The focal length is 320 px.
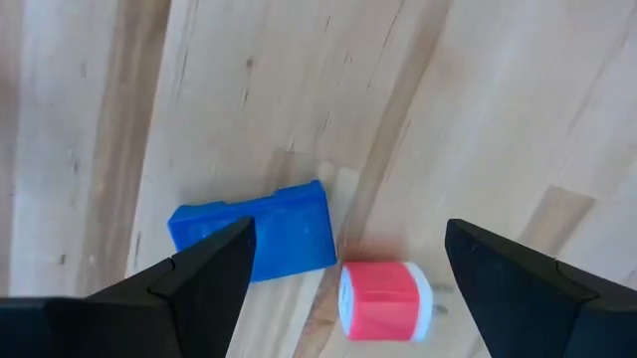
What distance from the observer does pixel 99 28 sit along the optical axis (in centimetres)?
11.1

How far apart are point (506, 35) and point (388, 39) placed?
5.0 centimetres

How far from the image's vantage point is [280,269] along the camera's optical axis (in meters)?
0.137

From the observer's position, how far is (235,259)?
0.089 m

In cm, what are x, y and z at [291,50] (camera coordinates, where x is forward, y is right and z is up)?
(12.2, -1.1, 5.0)

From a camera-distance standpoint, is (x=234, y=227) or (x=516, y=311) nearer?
(x=516, y=311)

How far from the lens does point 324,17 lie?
0.120 m

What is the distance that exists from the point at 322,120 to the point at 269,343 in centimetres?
11.8

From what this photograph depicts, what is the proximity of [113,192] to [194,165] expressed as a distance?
3.5cm

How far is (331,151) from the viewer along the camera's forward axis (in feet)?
0.452

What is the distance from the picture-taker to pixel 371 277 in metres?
0.141

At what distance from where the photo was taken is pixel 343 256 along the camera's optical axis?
0.512 ft

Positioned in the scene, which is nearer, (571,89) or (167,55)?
(167,55)

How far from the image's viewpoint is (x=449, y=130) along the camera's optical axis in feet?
0.466

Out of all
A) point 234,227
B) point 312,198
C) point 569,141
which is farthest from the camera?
point 569,141

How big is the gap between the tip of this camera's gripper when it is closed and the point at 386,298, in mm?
43

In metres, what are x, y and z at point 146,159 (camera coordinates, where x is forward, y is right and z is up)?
(0.128, -0.069, 0.009)

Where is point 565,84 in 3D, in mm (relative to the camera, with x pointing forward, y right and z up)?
(142, 109, 44)

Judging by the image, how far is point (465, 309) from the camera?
179 mm

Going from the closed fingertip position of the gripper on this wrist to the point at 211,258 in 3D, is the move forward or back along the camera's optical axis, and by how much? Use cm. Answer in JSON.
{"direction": "back", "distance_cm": 3.3}

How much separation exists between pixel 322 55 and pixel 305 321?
128mm

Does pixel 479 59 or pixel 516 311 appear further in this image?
pixel 479 59

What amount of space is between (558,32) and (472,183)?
0.072 m

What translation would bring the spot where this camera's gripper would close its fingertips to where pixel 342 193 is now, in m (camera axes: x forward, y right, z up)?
(0.035, 0.000, 0.014)

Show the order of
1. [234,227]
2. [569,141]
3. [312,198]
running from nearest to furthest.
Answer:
[234,227] < [312,198] < [569,141]

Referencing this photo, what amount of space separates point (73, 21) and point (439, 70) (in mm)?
136

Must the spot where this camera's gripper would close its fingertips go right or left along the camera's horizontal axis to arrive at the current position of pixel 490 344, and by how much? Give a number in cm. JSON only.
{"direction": "right", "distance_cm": 3.4}
